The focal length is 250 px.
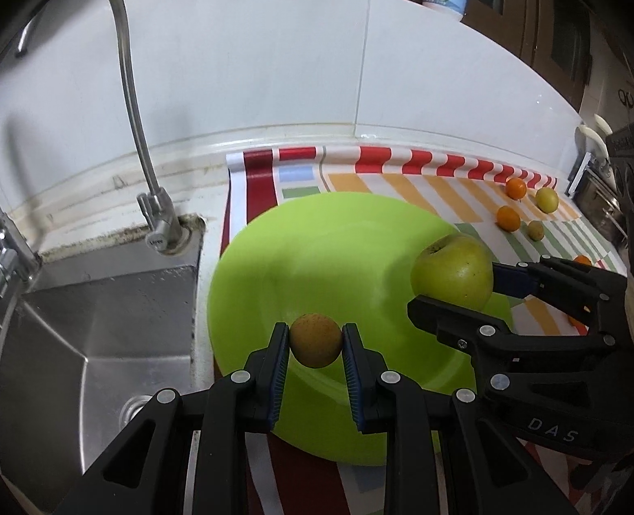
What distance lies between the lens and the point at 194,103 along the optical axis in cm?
21.3

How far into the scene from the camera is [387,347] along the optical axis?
5.73 inches

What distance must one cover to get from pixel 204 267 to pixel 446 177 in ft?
1.150

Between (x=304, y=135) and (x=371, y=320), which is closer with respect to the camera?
(x=371, y=320)

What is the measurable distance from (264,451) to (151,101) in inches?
12.98

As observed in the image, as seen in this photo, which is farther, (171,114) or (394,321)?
(171,114)

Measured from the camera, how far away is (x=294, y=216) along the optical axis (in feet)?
0.690

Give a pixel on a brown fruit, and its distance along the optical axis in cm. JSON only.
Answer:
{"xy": [315, 340], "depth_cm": 10.6}

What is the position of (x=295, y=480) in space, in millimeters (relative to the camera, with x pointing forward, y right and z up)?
(89, -11, -113)

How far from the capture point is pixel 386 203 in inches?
9.02

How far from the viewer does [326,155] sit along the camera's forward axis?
0.275m

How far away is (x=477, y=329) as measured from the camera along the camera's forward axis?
0.087 m

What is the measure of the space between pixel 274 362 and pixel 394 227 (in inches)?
6.65

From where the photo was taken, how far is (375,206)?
0.745ft

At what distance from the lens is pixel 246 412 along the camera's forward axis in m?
0.064

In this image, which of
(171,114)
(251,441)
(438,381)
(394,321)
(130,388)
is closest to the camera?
(251,441)

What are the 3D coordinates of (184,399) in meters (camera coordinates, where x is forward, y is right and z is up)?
(0.065, -0.045, -0.047)

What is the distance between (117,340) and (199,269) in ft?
0.752
